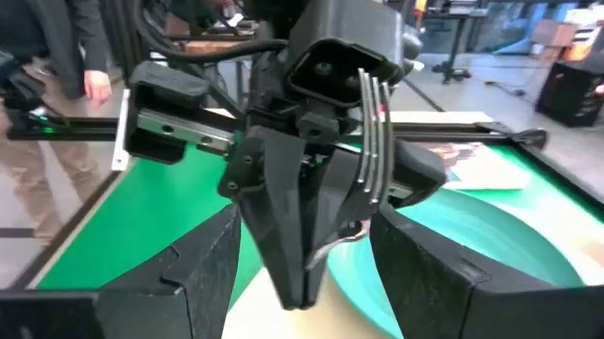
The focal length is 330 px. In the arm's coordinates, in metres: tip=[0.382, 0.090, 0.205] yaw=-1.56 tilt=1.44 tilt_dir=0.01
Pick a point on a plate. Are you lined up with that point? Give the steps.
Plate: pixel (456, 214)
Spot straight below the gripper: (308, 305)
Offset right in the picture ≈ 0.210 m
Offset up in the picture ≈ 0.248 m
Picture right, in the arm's axes = (cos(yaw), sin(yaw)) = (cos(-1.56), sin(-1.56)) = (0.011, -1.000)
Picture up, in the arm's axes = (-sin(yaw), cos(yaw)) = (1.000, 0.011)
Move = offset right × picture right + offset up × picture up = 0.210 × (0.011, -1.000) + 0.248 × (1.000, 0.011) = (0.250, -0.207) m
New position = tip + move = (0.382, 0.090) + (0.250, -0.207) = (0.632, -0.117) m
Distance to move = √(0.250² + (-0.207)²) = 0.325 m
Lined up (within 0.02 m)? 0.325 ≥ 0.02, so no
